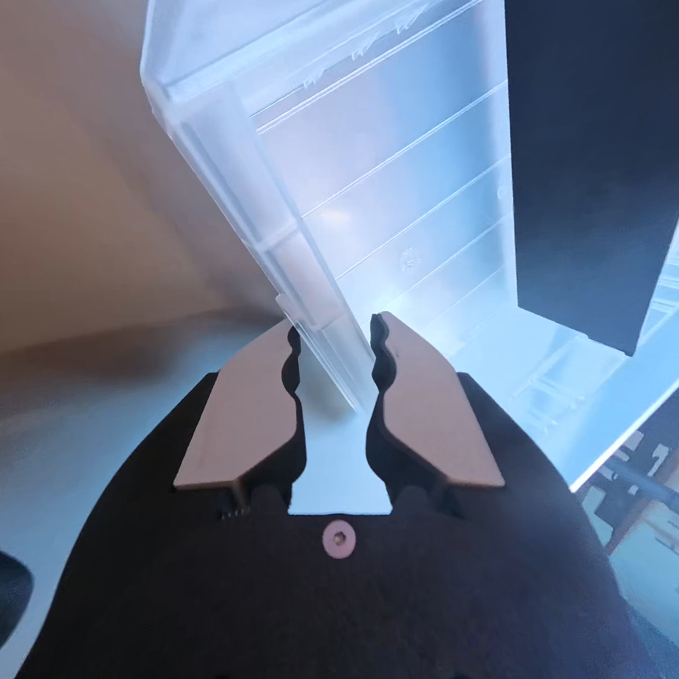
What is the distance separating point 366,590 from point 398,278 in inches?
5.78

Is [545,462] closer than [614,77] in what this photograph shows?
Yes

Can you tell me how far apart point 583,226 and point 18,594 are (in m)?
0.32

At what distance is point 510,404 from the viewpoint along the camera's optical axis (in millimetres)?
251

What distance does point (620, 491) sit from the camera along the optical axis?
1.42 m

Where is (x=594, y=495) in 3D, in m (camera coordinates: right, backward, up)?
(2.470, -2.761, -1.517)

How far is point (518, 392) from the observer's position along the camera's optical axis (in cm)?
25.2

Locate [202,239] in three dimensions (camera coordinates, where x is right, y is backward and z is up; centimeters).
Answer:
(-5.6, -11.6, 4.1)

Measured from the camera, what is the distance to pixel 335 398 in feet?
0.61

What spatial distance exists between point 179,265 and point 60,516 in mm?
132

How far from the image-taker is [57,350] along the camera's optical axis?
0.11 m

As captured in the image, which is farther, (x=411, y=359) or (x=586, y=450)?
(x=586, y=450)

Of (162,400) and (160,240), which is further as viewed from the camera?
(162,400)

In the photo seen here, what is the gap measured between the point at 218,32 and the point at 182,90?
0.097 ft

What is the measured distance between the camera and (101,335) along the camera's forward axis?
0.11m

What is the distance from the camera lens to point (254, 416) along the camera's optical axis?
0.08 metres

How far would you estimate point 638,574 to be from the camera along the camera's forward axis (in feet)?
12.89
